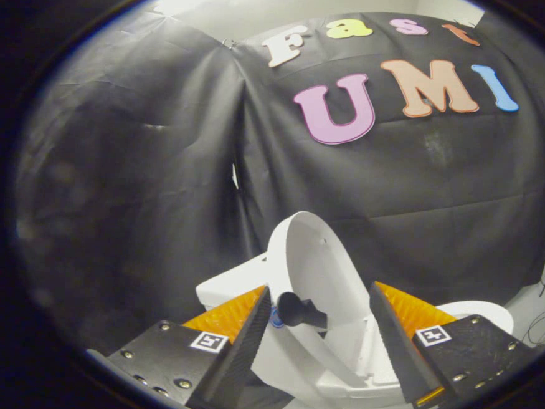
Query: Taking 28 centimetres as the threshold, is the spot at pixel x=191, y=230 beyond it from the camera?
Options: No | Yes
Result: Yes
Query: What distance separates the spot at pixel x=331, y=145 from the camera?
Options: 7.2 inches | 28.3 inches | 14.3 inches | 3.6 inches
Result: 28.3 inches
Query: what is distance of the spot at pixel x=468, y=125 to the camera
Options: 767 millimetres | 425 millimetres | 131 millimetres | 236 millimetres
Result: 425 millimetres
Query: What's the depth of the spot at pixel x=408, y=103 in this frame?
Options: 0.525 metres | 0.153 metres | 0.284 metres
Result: 0.525 metres
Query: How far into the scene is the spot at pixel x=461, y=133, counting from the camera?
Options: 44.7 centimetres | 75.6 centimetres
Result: 44.7 centimetres
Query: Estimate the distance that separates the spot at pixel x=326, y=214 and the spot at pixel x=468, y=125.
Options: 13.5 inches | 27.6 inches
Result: 27.6 inches
